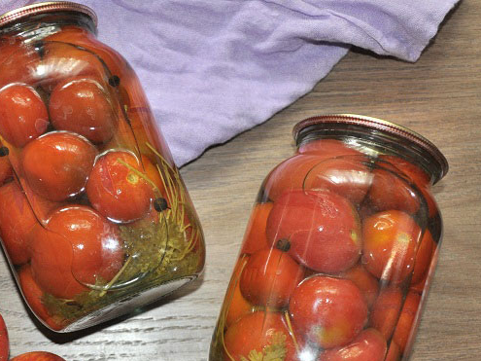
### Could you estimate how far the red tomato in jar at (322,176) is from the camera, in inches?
23 in

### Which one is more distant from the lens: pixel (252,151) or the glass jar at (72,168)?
pixel (252,151)

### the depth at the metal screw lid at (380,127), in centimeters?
58 cm

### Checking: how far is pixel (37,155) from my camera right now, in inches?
23 in

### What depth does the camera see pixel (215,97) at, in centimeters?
67 cm

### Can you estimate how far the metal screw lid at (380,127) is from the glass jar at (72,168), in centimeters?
17 cm

